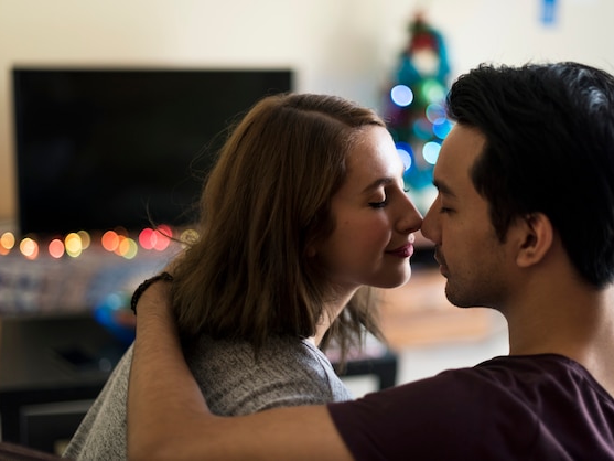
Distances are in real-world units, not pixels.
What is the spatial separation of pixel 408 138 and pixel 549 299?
275 centimetres

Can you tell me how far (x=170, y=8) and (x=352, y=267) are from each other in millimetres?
2579

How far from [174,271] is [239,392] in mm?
330

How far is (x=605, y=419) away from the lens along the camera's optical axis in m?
1.11

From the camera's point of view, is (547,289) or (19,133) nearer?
(547,289)

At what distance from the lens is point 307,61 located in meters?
3.99

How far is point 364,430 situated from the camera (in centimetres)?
103

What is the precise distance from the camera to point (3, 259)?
336cm

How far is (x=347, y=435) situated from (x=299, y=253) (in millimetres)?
396

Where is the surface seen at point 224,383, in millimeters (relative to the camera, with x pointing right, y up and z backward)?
(-113, -208, -1244)

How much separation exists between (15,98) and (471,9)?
2095mm

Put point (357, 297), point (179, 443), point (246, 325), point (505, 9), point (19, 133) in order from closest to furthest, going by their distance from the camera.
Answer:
point (179, 443) → point (246, 325) → point (357, 297) → point (19, 133) → point (505, 9)

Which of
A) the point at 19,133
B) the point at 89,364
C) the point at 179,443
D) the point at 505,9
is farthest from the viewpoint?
the point at 505,9

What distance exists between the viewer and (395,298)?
379 centimetres

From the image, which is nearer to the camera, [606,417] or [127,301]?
[606,417]

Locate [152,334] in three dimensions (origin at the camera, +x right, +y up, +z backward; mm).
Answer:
(-217, -146, -1283)

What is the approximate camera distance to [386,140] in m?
1.45

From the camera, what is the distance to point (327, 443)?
3.36 ft

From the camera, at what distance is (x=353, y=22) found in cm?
403

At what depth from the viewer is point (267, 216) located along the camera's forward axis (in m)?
1.33

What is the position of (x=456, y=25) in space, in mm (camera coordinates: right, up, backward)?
(689, 940, -4199)

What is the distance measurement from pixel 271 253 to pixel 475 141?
0.33 meters

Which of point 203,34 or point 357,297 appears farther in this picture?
point 203,34
